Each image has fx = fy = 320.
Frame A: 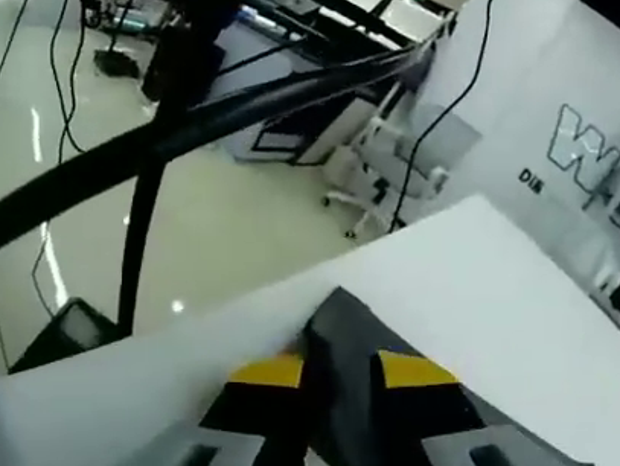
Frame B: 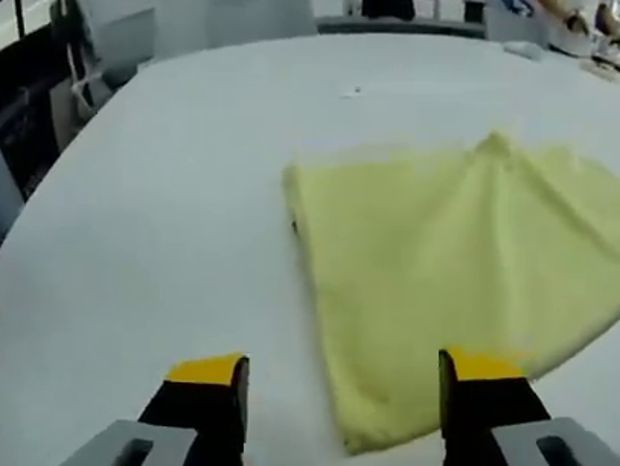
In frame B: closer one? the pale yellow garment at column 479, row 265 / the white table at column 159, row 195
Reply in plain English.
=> Of the pale yellow garment at column 479, row 265 and the white table at column 159, row 195, nearest the camera position is the pale yellow garment.
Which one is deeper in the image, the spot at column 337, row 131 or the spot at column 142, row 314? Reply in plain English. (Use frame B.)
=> Checking the spot at column 142, row 314 against the spot at column 337, row 131, the farther from the camera turns out to be the spot at column 337, row 131.
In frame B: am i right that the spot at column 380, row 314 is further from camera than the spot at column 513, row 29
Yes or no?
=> no
